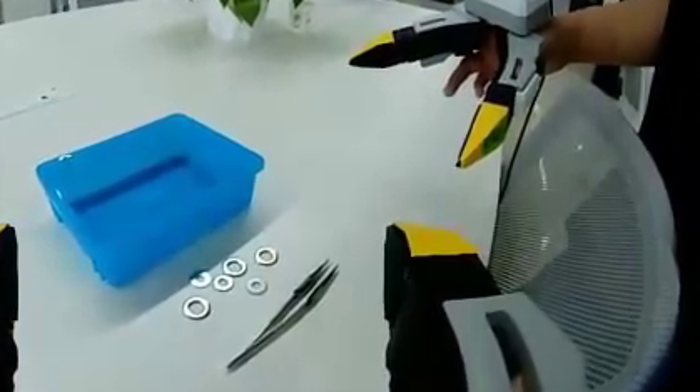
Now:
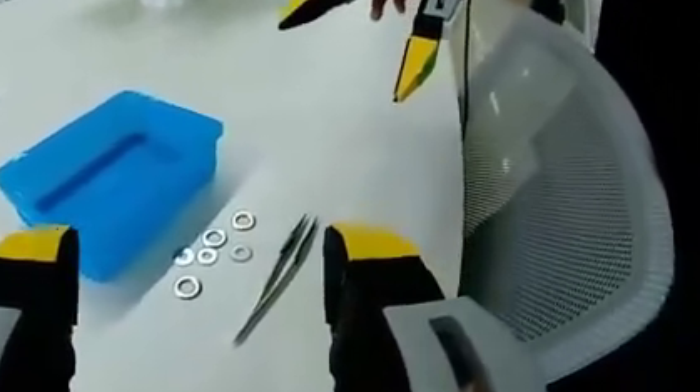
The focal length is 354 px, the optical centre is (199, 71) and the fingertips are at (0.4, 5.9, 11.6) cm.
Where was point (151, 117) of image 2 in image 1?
[197, 142]
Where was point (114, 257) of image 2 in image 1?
[133, 266]
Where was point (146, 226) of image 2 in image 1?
[170, 243]
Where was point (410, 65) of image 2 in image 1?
[477, 132]
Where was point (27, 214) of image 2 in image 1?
[62, 212]
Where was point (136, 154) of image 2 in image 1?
[176, 174]
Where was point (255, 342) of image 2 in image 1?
[250, 371]
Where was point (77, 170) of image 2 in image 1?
[117, 180]
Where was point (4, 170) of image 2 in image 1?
[46, 167]
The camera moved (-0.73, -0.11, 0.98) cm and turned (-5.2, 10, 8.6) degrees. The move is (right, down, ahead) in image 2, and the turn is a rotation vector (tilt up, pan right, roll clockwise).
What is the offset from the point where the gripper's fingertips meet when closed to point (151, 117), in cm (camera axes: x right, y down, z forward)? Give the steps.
In image 1: (197, 142)
Lens distortion: small
Corrected for the turn = (197, 142) rotated by (5.2, -10, -8.6) degrees = (144, 114)
Disparity in x = 144 − 151 = -7 px, too small to triangulate
Depth ≈ 34.9 cm
Right of the camera ≈ -4.9 cm
Down from the camera ≈ 4.6 cm
From the fingertips = (right, down, depth) − fingertips = (-4.9, 4.6, 34.9) − (0.4, 5.9, 11.6) = (-5.3, -1.3, 23.3) cm
Between the fingers? no
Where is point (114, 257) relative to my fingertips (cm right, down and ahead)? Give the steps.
In image 1: (133, 266)
Lens distortion: too large to triangulate
Depth ≈ 21.5 cm
Right of the camera ≈ -5.9 cm
Down from the camera ≈ 12.9 cm
From the fingertips = (right, down, depth) − fingertips = (-5.9, 12.9, 21.5) − (0.4, 5.9, 11.6) = (-6.3, 7.0, 9.9) cm
Between the fingers? no
